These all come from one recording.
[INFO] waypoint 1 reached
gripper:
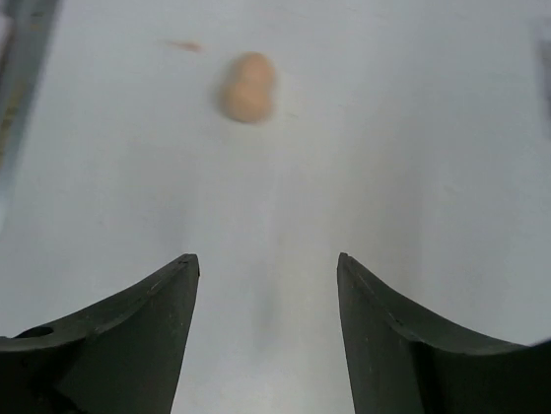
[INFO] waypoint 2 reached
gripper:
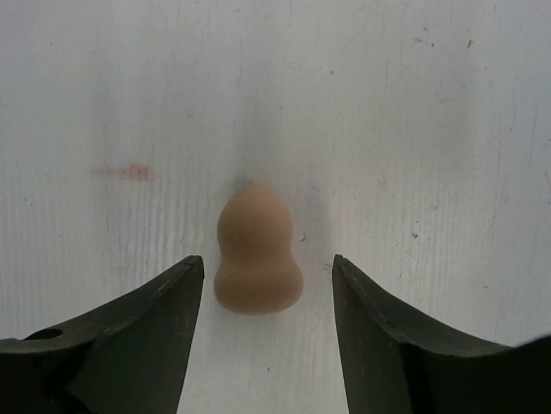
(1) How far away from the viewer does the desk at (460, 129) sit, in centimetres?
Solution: 18.5 cm.
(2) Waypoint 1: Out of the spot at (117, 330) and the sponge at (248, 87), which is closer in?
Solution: The spot at (117, 330).
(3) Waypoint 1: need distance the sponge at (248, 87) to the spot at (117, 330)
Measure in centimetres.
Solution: 28.4 cm.
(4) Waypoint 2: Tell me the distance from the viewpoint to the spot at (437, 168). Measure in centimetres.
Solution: 18.6 cm.
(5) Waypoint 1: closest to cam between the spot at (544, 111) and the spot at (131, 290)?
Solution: The spot at (131, 290).
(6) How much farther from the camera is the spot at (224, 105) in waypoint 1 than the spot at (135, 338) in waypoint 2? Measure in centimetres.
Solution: 25.5 cm.
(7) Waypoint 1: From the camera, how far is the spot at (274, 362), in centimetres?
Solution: 30.5 cm.
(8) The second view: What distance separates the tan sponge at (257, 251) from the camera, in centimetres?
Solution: 16.0 cm.
